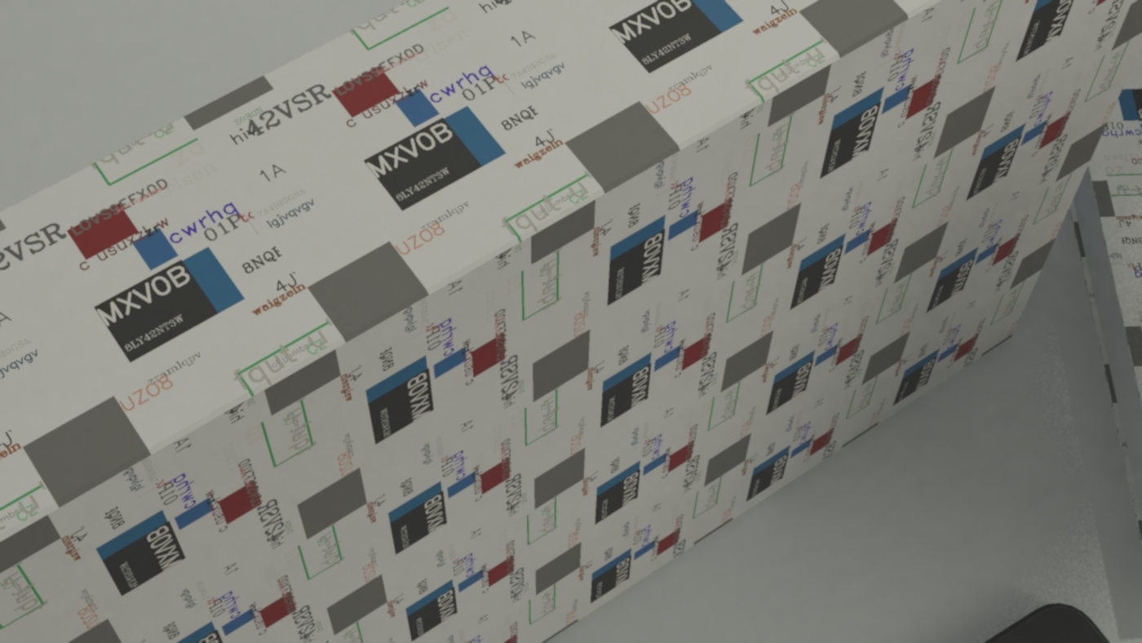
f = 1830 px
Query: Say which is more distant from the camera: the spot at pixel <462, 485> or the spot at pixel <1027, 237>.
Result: The spot at pixel <1027, 237>.
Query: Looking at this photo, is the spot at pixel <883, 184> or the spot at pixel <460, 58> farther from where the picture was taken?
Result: The spot at pixel <883, 184>.
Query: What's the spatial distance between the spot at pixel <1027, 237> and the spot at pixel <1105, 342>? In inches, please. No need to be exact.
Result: Approximately 3 in.
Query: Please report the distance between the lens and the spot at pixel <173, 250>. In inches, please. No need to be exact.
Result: Approximately 12 in.
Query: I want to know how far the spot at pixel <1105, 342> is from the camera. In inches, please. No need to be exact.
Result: Approximately 22 in.
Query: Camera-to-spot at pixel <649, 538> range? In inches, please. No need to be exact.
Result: Approximately 19 in.
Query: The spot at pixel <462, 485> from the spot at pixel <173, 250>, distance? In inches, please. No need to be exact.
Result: Approximately 4 in.
